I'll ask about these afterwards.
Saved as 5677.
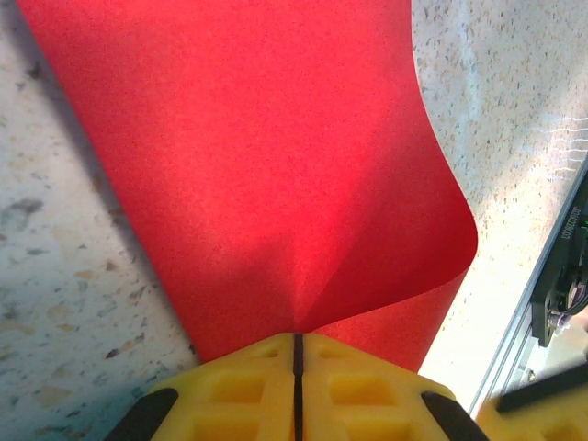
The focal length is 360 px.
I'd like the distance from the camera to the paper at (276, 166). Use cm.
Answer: 8.2
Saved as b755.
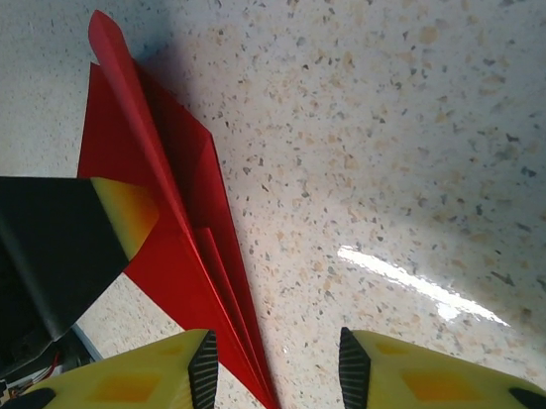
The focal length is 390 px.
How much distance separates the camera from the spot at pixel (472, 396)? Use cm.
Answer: 6.1
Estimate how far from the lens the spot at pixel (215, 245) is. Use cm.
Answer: 17.6
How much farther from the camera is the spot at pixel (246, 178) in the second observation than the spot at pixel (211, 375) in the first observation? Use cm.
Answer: 9.1
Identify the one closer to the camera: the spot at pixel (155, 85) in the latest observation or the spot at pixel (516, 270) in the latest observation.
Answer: spot at pixel (516, 270) in the latest observation
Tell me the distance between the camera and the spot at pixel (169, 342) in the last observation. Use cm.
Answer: 8.2
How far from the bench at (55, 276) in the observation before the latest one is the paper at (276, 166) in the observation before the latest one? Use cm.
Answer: 4.7
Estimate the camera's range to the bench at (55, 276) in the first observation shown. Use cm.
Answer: 5.6
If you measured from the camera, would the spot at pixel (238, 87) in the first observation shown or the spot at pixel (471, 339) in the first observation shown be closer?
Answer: spot at pixel (238, 87) in the first observation shown
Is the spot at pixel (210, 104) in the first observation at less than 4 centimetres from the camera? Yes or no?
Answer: no
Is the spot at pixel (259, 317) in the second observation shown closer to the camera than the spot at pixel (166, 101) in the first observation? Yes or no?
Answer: no
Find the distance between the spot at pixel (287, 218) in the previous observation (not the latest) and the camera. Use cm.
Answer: 8.6
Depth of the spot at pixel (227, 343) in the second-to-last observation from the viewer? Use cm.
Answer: 7.8
